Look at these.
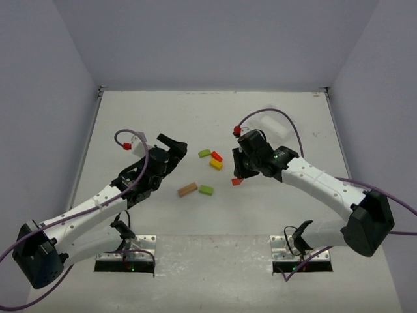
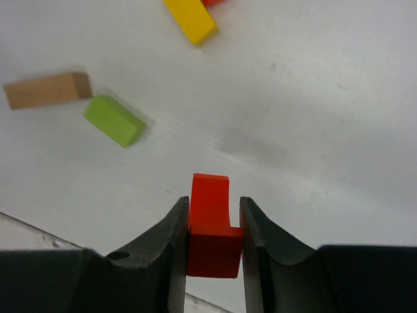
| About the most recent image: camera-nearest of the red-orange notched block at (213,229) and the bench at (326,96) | red-orange notched block |
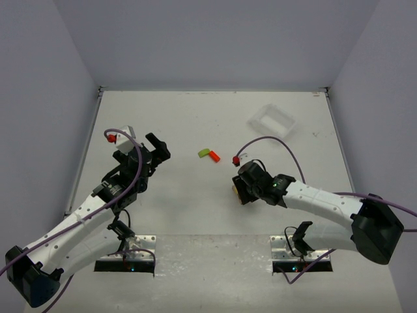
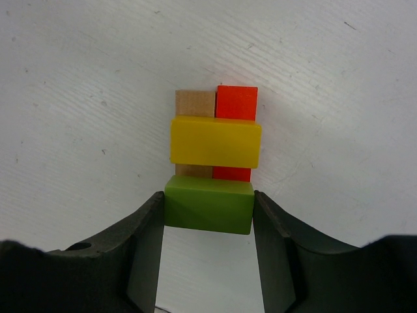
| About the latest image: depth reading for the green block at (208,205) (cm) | 14.4 |
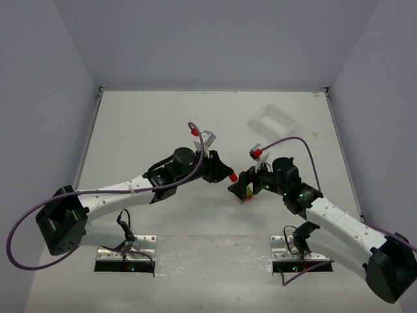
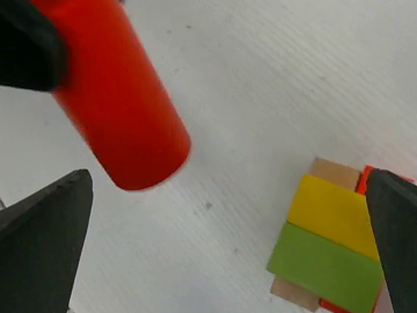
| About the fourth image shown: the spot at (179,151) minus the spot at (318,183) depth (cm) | -5.6 |
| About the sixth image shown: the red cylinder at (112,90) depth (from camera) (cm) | 9.9 |
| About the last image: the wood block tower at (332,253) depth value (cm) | 20.6 |
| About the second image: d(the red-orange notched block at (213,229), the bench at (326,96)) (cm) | 17.5 |
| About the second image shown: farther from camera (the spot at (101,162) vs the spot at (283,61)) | spot at (101,162) |
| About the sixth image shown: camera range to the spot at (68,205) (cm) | 13.2 |
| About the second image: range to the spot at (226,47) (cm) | 24.4 |
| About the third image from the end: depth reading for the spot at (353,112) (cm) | 18.3 |
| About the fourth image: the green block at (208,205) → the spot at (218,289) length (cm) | 11.8 |
